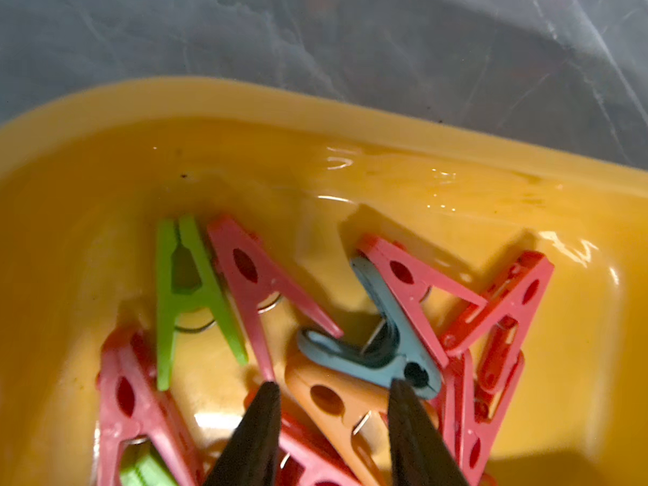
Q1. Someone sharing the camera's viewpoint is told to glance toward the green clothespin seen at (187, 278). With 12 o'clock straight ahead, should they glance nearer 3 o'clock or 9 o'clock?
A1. 9 o'clock

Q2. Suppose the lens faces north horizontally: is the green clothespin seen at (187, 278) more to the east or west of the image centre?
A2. west

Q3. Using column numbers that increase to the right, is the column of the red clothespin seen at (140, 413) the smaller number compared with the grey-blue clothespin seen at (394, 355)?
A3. yes

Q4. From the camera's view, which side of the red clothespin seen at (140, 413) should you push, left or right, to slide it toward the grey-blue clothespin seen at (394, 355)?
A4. left

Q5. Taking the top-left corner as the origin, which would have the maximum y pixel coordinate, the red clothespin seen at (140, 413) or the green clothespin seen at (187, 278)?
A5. the red clothespin

